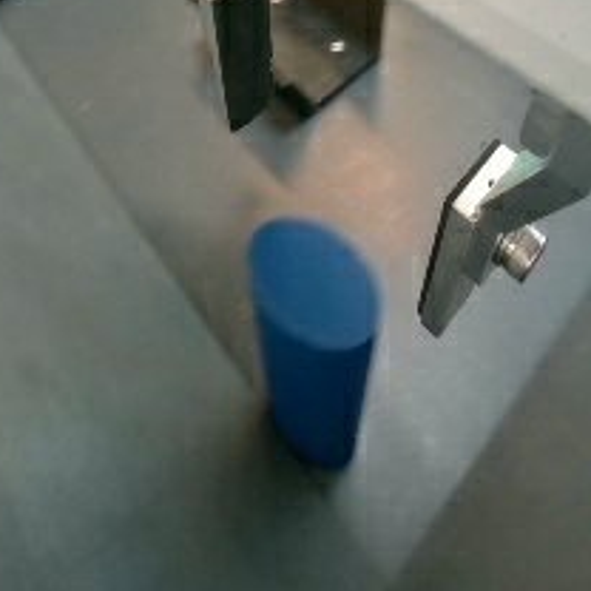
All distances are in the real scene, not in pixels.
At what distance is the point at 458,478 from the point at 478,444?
0.061 feet

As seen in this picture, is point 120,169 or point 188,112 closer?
point 120,169

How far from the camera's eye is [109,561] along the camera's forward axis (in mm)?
141

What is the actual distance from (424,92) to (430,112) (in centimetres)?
1.8

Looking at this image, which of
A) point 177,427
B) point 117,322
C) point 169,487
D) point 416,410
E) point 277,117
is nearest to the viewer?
point 169,487

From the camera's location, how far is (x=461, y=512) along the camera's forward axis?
0.665ft

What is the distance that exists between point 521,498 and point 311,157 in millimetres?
213

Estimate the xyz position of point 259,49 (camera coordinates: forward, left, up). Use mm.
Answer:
(156, 13, 66)

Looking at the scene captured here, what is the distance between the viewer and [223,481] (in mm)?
187

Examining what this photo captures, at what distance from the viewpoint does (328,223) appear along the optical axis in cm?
29.6

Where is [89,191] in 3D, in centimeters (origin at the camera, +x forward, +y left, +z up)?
(28.1, 12.9, 4.9)

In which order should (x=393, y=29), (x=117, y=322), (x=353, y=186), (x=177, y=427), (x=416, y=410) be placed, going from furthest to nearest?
1. (x=393, y=29)
2. (x=353, y=186)
3. (x=416, y=410)
4. (x=117, y=322)
5. (x=177, y=427)

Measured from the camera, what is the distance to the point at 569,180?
3.26 inches

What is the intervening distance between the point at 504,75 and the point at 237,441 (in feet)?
1.014

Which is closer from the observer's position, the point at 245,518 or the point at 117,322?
the point at 245,518

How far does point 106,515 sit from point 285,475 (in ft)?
0.274

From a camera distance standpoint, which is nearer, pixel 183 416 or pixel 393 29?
pixel 183 416

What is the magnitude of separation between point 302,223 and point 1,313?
0.407 ft

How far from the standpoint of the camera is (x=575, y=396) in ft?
0.683

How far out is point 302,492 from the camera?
0.686 feet

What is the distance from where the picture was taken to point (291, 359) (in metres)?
0.160

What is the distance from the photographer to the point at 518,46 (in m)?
0.066

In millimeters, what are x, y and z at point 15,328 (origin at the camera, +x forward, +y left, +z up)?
(180, 111, -10)
